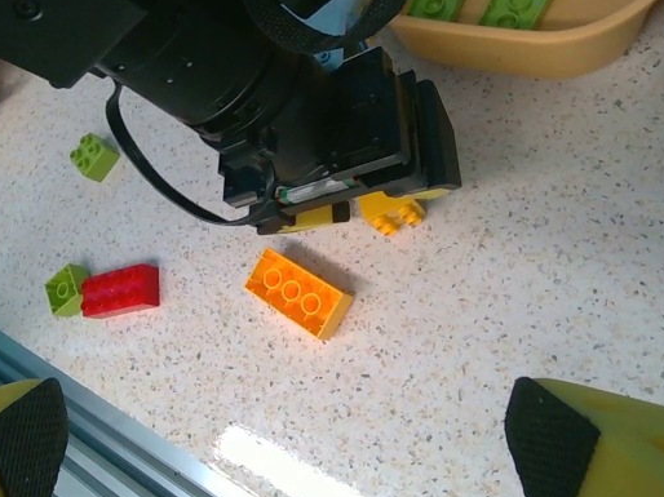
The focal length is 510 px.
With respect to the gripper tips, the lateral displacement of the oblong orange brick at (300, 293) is 1.1cm right.
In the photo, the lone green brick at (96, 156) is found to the left of the gripper.
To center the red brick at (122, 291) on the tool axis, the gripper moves 12.3cm left and 15.0cm down.
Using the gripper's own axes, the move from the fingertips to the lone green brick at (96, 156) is 16.3cm left, 7.7cm down and 35.2cm forward.
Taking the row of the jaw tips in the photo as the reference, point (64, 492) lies below it.
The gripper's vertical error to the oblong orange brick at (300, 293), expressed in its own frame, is 10.9cm down.
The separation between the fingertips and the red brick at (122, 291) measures 32.0cm.
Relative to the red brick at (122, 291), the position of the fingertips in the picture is lower.
